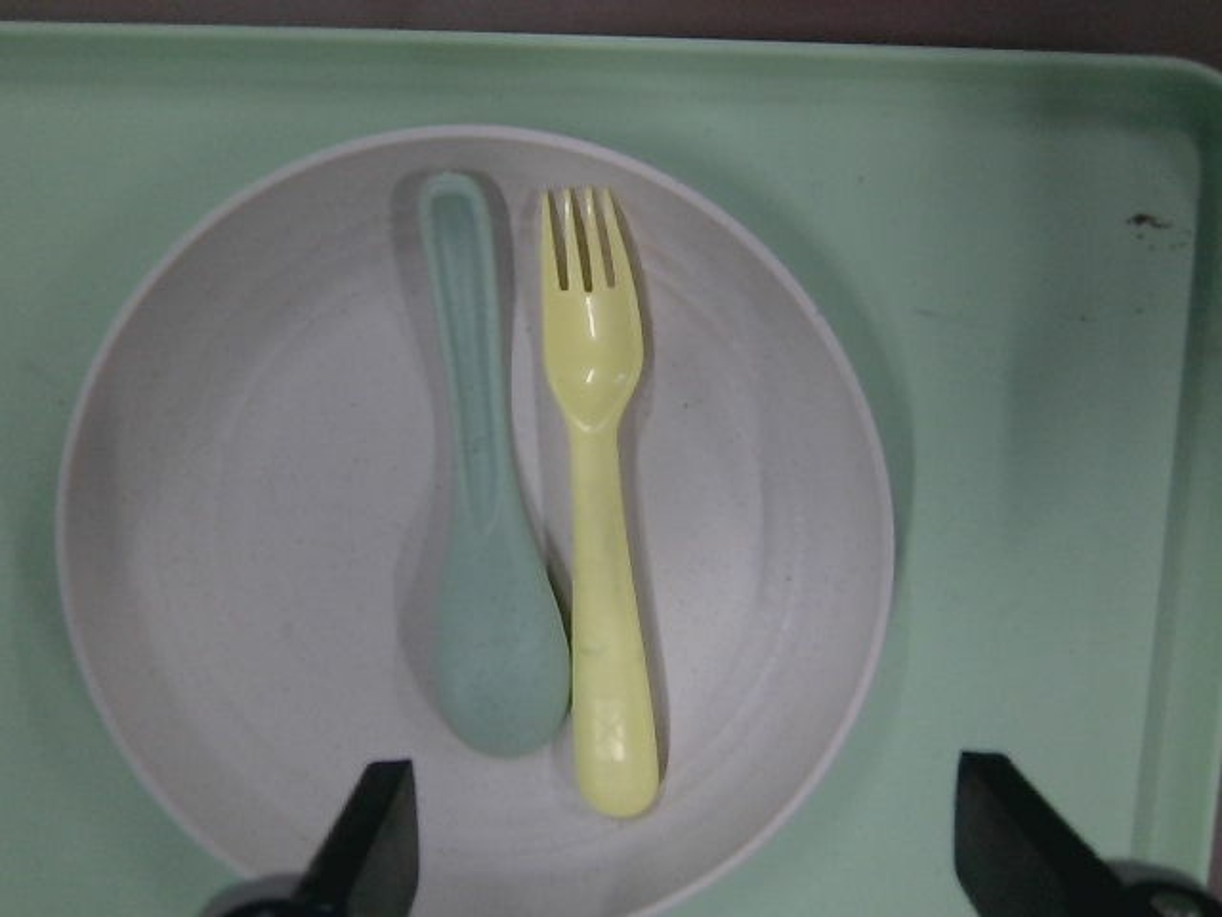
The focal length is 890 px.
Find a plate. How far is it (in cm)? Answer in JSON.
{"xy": [256, 472], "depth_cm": 23.1}
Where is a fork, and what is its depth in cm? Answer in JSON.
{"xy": [592, 314], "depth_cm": 21.6}
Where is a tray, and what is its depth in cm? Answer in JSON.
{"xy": [995, 220], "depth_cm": 22.9}
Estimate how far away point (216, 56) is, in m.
0.219
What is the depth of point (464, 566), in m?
0.230
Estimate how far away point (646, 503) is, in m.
0.235
